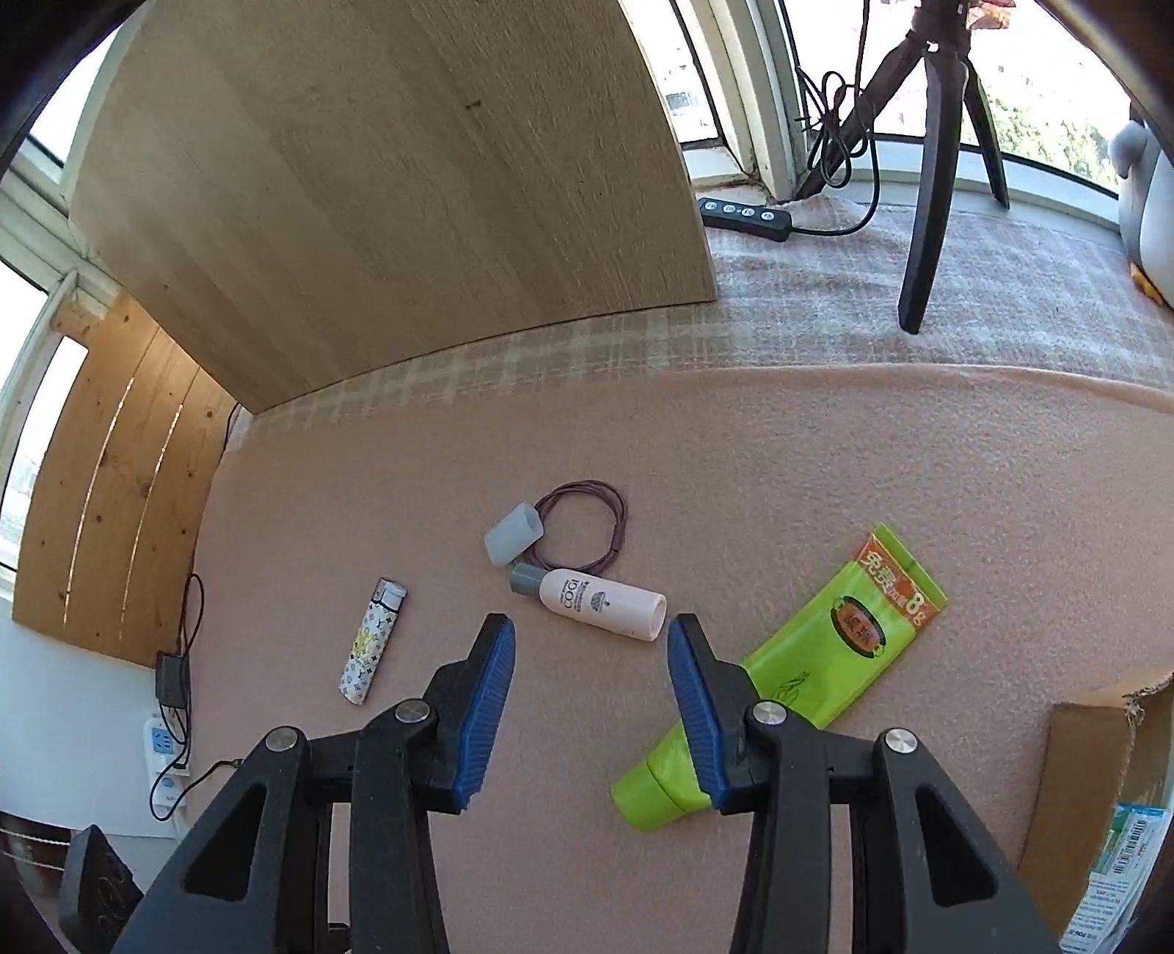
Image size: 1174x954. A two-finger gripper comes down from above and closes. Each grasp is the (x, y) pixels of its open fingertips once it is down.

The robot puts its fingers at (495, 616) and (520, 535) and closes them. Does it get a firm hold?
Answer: No

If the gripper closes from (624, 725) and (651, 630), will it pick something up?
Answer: No

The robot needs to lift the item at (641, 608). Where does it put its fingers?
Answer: [[572, 644], [600, 555]]

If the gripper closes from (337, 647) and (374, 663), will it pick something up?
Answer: No

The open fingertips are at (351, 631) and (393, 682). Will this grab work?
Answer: Yes

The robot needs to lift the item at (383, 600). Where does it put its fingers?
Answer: [[348, 633], [398, 677]]

